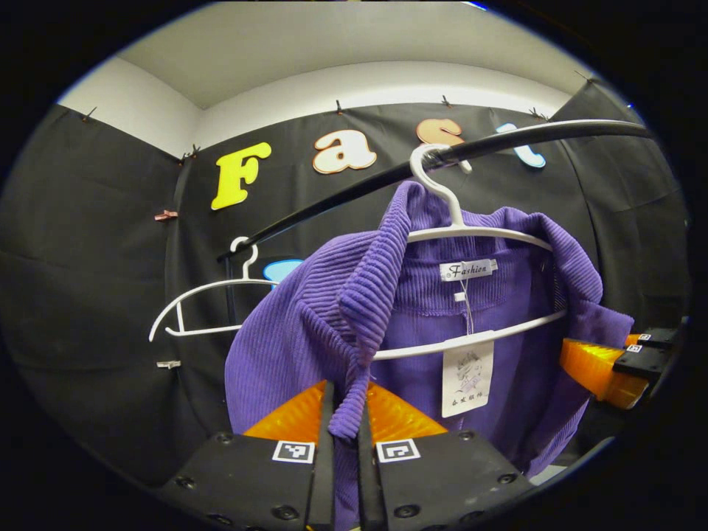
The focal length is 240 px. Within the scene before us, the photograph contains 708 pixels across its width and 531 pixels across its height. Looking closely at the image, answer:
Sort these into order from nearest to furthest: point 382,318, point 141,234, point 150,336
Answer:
point 382,318, point 150,336, point 141,234

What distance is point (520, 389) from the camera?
0.17 meters

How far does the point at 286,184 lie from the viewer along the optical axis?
808 mm

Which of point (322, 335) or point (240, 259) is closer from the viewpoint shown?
point (322, 335)

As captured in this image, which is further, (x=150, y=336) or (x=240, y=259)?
(x=240, y=259)

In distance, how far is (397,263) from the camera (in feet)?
0.40

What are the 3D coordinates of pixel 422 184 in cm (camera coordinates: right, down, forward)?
(5.7, -7.5, 17.7)

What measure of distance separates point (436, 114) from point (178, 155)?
140.0 centimetres

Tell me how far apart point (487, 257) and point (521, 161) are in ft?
2.73

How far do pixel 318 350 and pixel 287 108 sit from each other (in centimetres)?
131.1

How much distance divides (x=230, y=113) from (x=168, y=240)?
98.1 cm

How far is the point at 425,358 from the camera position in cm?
17.0

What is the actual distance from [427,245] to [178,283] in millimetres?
1011

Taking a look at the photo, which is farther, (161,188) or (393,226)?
(161,188)

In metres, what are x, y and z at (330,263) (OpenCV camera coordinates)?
(-0.014, -0.001, 0.140)

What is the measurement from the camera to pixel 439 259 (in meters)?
0.18

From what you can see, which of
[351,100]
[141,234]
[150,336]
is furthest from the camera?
[351,100]

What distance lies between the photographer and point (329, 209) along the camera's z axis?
27.4cm

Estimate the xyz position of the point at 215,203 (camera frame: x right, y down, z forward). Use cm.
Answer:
(-57.6, -30.2, 83.6)

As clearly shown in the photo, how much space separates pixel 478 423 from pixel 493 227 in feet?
0.74

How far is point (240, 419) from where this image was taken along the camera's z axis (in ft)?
0.40

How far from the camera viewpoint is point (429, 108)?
0.78 meters

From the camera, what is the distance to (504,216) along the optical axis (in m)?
0.18
